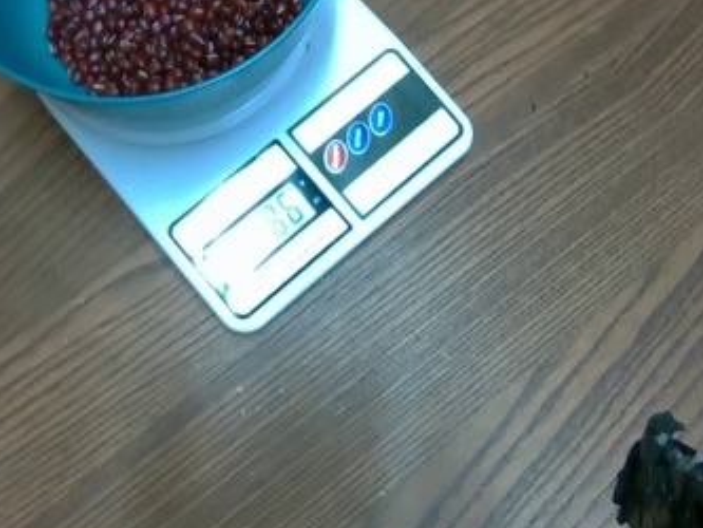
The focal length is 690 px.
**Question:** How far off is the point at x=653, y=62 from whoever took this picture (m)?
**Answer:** about 0.36 m

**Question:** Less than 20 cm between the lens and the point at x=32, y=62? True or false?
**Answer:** false

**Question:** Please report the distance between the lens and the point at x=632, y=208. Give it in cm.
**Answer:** about 35 cm

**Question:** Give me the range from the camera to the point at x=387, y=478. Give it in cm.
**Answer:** about 32 cm

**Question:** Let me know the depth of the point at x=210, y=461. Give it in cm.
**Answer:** about 32 cm

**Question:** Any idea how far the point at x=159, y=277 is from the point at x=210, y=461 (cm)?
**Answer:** about 9 cm

